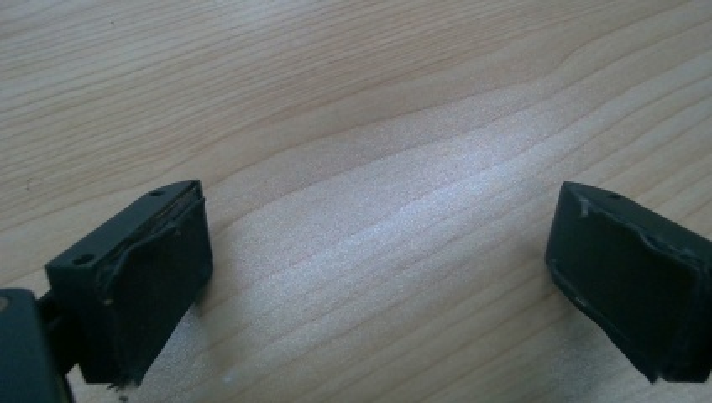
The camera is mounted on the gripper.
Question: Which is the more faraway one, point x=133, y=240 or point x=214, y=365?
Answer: Given point x=133, y=240 and point x=214, y=365, the farther one from the lens is point x=214, y=365.

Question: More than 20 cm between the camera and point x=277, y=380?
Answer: No.

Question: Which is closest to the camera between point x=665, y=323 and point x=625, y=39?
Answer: Depth-wise, of point x=665, y=323 and point x=625, y=39, the nearer is point x=665, y=323.

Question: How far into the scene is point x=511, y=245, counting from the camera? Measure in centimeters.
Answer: The range from the camera to point x=511, y=245 is 13.0 cm.

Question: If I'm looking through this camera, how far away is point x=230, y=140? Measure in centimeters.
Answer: In camera coordinates, point x=230, y=140 has a depth of 14.3 cm.

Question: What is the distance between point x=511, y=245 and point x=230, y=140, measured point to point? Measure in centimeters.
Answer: The actual distance between point x=511, y=245 and point x=230, y=140 is close to 11.3 cm.

